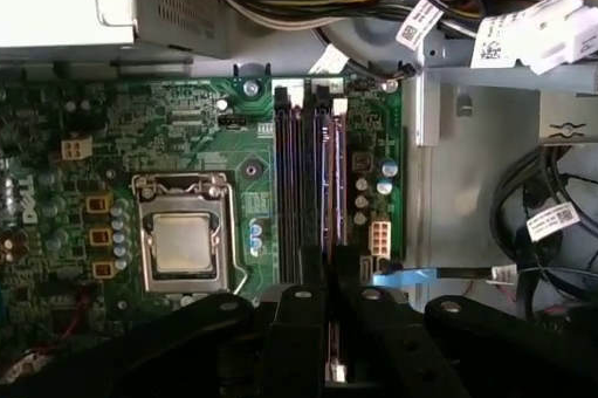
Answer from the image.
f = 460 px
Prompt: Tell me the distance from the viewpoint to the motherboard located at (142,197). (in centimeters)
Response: Close to 24.6 cm.

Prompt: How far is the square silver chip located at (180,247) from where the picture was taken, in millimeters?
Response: Roughly 248 mm.

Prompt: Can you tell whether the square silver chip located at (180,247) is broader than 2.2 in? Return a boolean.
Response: false

